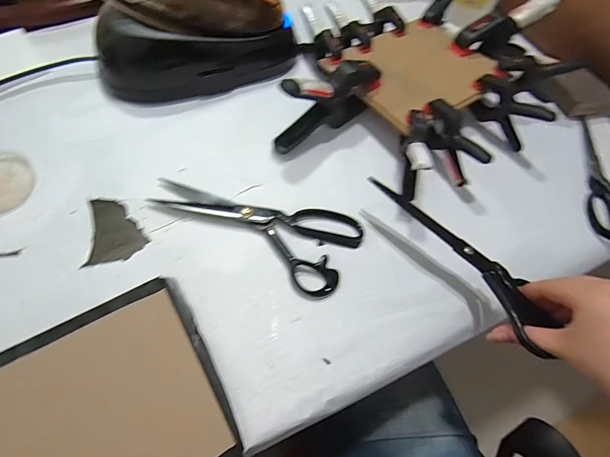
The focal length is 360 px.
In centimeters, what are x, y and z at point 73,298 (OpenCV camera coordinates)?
(-24.3, 7.4, 34.7)

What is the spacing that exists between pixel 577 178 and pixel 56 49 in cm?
80.6

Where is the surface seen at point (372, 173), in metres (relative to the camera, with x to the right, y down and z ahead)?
(0.086, -0.073, 0.486)

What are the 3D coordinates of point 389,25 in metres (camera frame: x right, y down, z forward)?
(0.132, -0.325, 0.590)

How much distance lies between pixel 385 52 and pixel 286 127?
0.657 feet

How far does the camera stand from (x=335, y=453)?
1.592 ft

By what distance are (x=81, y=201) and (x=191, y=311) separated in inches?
7.87

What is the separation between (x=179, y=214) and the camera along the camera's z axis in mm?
415

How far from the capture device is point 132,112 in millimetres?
478

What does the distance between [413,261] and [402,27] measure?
1.235ft

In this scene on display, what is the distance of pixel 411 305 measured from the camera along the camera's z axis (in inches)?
15.92

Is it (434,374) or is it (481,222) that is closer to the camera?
(481,222)

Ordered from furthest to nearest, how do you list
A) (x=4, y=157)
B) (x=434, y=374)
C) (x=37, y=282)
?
(x=434, y=374) → (x=4, y=157) → (x=37, y=282)

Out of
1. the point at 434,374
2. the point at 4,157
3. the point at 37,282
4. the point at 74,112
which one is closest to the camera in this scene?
the point at 37,282

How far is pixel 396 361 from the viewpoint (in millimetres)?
376

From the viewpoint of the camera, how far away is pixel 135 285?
36.7 cm

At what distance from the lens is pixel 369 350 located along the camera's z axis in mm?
373

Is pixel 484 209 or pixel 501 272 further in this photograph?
pixel 484 209

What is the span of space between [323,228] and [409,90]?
236mm

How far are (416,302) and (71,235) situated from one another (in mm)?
395

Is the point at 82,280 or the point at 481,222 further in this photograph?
the point at 481,222

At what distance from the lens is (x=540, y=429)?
0.496 m

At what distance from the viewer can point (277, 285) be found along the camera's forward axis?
0.388m
